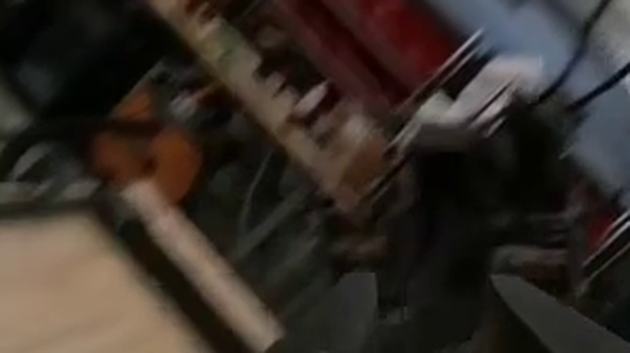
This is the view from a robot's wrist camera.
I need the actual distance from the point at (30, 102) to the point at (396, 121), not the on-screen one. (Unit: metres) approx. 1.66 meters
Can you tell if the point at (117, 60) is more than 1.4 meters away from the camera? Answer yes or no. yes
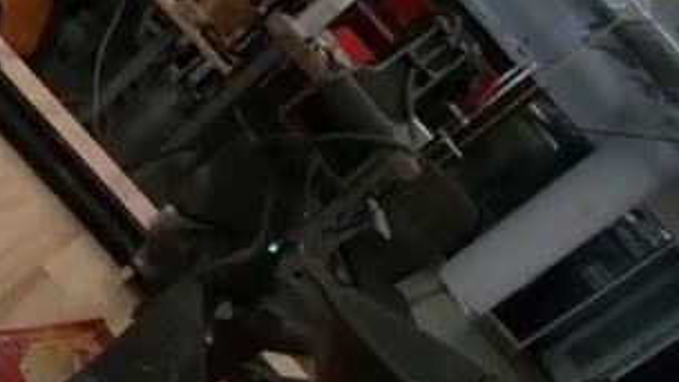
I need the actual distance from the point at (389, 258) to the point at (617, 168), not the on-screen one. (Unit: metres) approx. 2.24 meters
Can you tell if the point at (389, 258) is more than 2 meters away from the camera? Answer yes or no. yes
